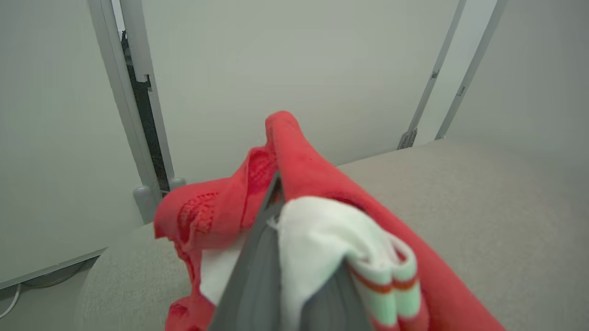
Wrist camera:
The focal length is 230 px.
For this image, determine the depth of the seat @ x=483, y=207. Around 16.1 in.
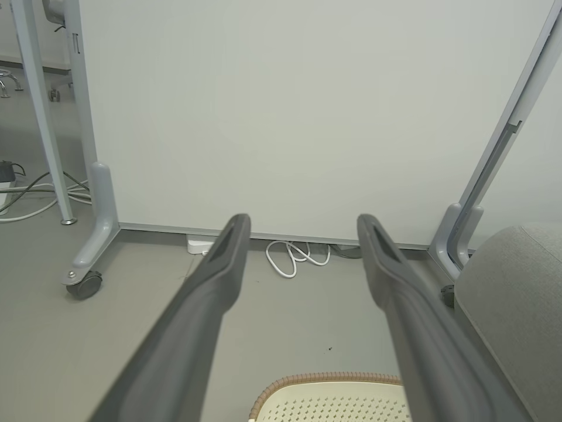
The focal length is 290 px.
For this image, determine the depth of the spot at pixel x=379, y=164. Around 28.4 in.
